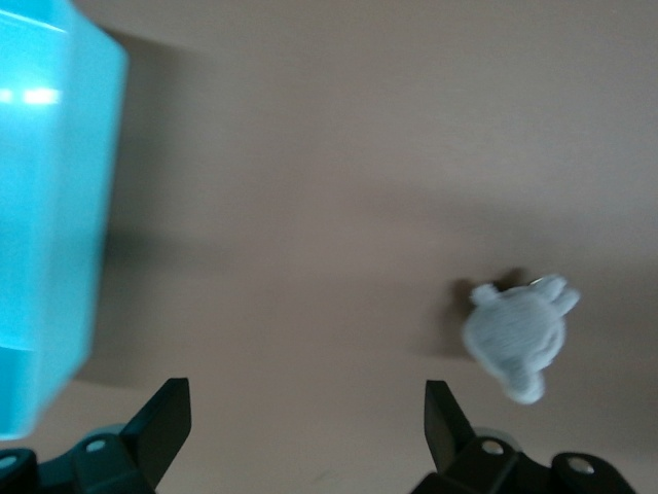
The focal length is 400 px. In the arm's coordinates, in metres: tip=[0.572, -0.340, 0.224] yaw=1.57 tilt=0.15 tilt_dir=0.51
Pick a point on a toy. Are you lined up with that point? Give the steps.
Toy: at (518, 333)
Spot straight below the gripper: (303, 263)
Error right in the image ~ 0.192 m
Error up in the image ~ -0.059 m
Image right, in the arm's axes = (cos(yaw), sin(yaw)) = (cos(1.57), sin(1.57)) = (0.001, 1.000)
Image up, in the arm's axes = (-sin(yaw), cos(yaw)) = (-1.000, 0.001)
Move = error right * image right + error up * image up = 0.192 * (0.001, 1.000) + (-0.059) * (-1.000, 0.001) = (0.059, 0.192) m
Goal = tip + move = (0.572, -0.340) + (0.059, 0.192) = (0.631, -0.148) m
Length of the move = sqrt(0.059**2 + 0.192**2) = 0.201 m
Lined up (within 0.02 m)? 0.201 >= 0.02, so no
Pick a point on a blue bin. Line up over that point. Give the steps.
Blue bin: at (47, 226)
Spot straight below the gripper: (303, 263)
Error right in the image ~ -0.170 m
Error up in the image ~ 0.059 m
Image right, in the arm's axes = (cos(yaw), sin(yaw)) = (cos(1.57), sin(1.57)) = (0.001, 1.000)
Image up, in the arm's axes = (-sin(yaw), cos(yaw)) = (-1.000, 0.001)
Move = error right * image right + error up * image up = -0.170 * (0.001, 1.000) + 0.059 * (-1.000, 0.001) = (-0.059, -0.170) m
Goal = tip + move = (0.572, -0.340) + (-0.059, -0.170) = (0.513, -0.510) m
Length of the move = sqrt((-0.059)**2 + (-0.170)**2) = 0.180 m
Lined up to begin with (within 0.02 m)? 0.180 >= 0.02, so no
